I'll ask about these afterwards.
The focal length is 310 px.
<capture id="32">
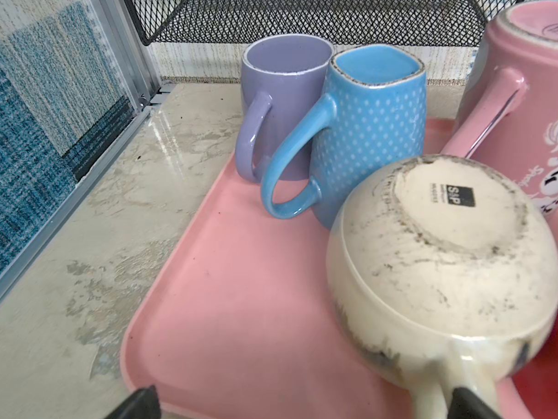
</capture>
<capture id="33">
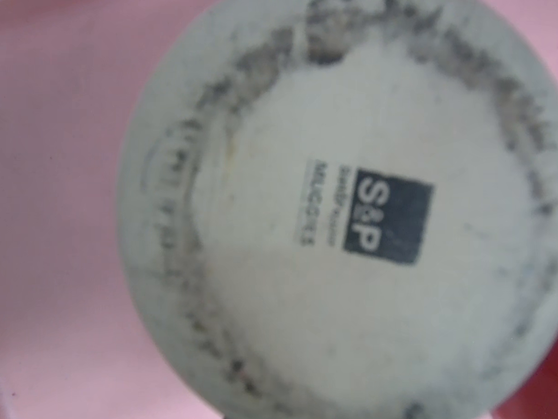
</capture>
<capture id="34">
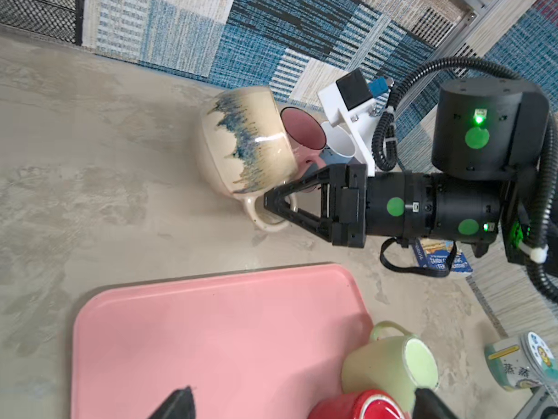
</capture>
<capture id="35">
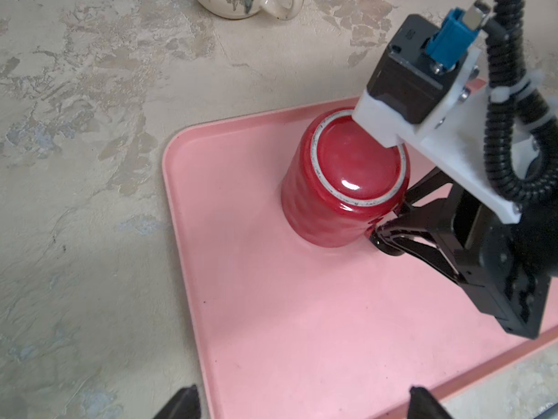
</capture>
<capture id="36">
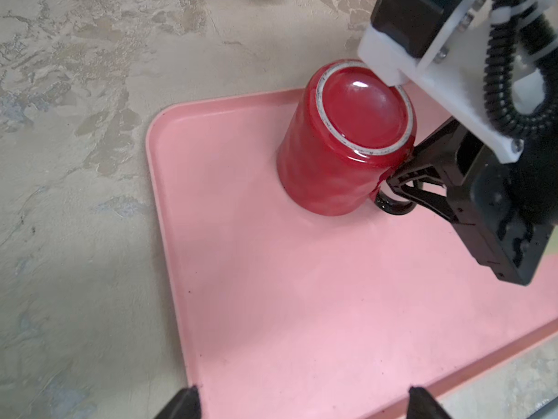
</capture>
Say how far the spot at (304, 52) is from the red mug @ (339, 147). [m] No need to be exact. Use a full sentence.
The red mug @ (339, 147) lies at a distance from the spot at (304, 52) of about 0.17 m.
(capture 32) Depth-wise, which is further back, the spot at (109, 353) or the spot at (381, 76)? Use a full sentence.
Of the spot at (109, 353) and the spot at (381, 76), the one with the larger depth is the spot at (109, 353).
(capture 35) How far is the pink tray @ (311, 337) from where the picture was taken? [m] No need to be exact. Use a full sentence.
The camera sees the pink tray @ (311, 337) at a depth of 0.26 m.
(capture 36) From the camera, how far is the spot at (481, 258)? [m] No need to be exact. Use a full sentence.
The spot at (481, 258) appears at a camera distance of 0.15 m.
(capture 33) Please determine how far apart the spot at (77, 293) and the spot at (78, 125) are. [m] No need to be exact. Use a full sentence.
The straight-line distance between the spot at (77, 293) and the spot at (78, 125) is 0.07 m.
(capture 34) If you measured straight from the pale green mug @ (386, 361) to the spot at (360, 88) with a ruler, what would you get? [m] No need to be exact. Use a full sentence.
The straight-line distance between the pale green mug @ (386, 361) and the spot at (360, 88) is 0.29 m.
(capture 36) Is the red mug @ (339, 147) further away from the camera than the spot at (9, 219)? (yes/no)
no
